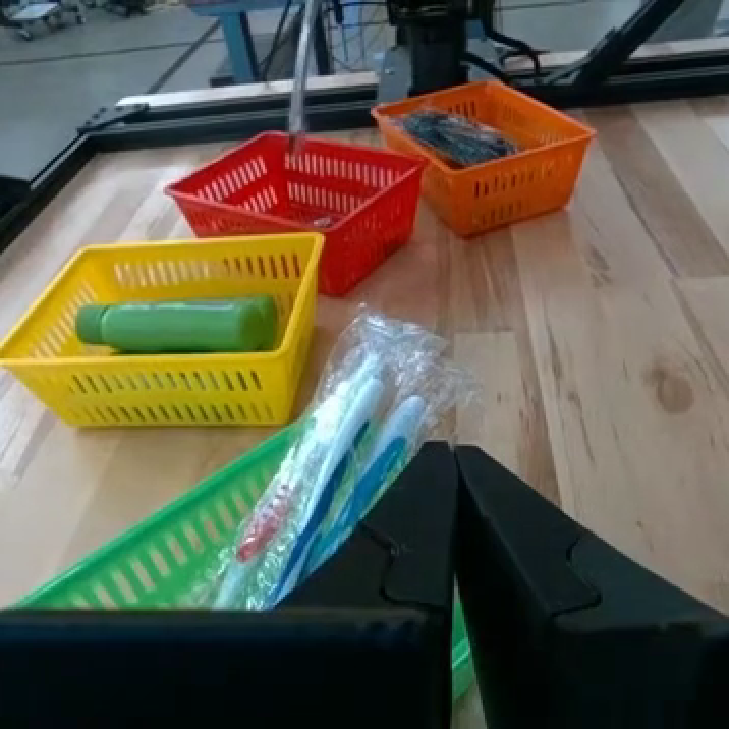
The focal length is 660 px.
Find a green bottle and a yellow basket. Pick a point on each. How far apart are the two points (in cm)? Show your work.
Green bottle: at (227, 324), depth ≈ 33.7 cm
Yellow basket: at (98, 387), depth ≈ 32.8 cm
Gap across the image ≈ 7.0 cm
Depth gap = 33.7 - 32.8 = 0.9 cm
Total distance = √(gap across the image² + depth gap²) = √(7.0² + 0.9²) = 7.1 cm
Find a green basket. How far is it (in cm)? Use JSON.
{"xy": [139, 573], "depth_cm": 23.4}
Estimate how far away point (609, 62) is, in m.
0.621
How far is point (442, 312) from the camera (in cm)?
40.8
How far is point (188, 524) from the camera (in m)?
0.243
